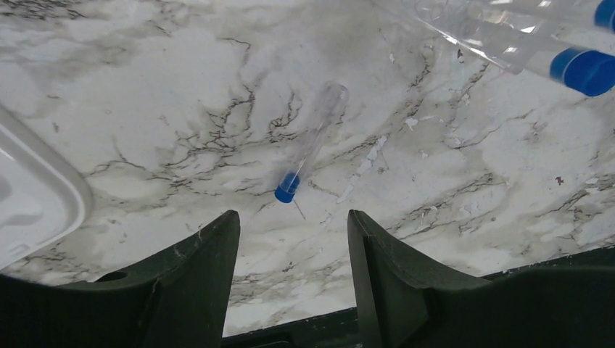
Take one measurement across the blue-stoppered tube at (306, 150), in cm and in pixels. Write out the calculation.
True size ≈ 8.5 cm
Edge pixels: (281, 201), (340, 85)
Apparent size = √((340 - 281)² + (201 - 85)²) = 130 px
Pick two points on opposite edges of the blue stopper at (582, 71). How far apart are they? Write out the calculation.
True size ≈ 1.3 cm
Edge pixels: (580, 91), (585, 50)
Apparent size = √((585 - 580)² + (91 - 50)²) = 41 px
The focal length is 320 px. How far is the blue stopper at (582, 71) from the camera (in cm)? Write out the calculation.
Depth = focal length · true size / apparent size = 320 · 1.3 / 41 = 10.1 cm
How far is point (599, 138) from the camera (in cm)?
21.4
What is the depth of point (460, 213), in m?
0.245
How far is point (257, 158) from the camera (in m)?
0.207
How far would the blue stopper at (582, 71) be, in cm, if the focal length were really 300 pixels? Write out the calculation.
Depth = focal length · true size / apparent size = 300 · 1.3 / 41 = 9.5 cm
